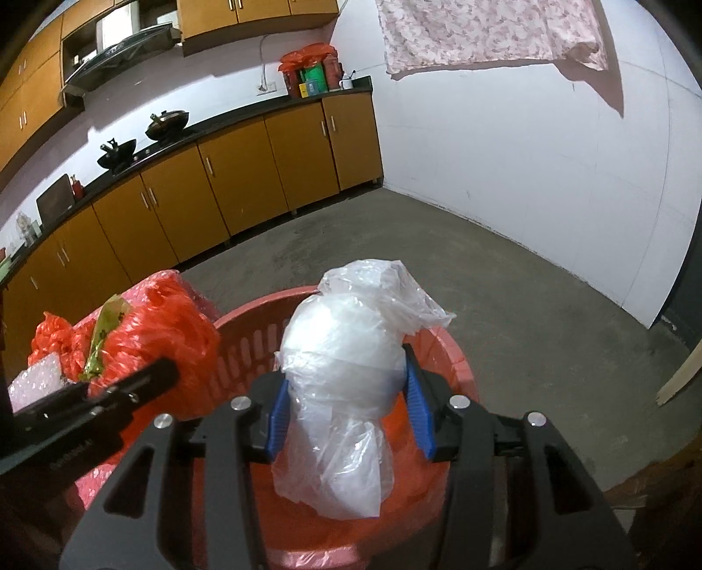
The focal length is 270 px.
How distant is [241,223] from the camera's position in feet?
5.051

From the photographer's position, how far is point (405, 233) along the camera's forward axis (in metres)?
1.329

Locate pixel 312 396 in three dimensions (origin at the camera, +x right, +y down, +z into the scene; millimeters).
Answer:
(-12, 36, 83)

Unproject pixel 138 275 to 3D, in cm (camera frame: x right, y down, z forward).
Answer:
(-133.7, -6.7, 132.1)

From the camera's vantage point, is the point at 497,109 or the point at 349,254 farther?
the point at 349,254

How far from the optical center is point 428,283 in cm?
101.1

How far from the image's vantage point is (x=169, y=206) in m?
1.246

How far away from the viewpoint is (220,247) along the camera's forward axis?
1593 millimetres

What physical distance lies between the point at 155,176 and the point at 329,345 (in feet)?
5.307

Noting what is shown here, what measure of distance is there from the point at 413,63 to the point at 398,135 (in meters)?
0.509

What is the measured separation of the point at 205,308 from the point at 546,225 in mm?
1241

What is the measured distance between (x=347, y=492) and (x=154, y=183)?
165.3 centimetres

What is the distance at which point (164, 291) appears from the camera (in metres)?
0.137

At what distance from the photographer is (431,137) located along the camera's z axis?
125.6 centimetres

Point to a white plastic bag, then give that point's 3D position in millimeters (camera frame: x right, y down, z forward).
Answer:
(347, 351), at (-1, 21, 84)

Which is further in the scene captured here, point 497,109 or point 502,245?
point 502,245

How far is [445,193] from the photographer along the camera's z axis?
1400 millimetres

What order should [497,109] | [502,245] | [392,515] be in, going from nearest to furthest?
[392,515], [497,109], [502,245]
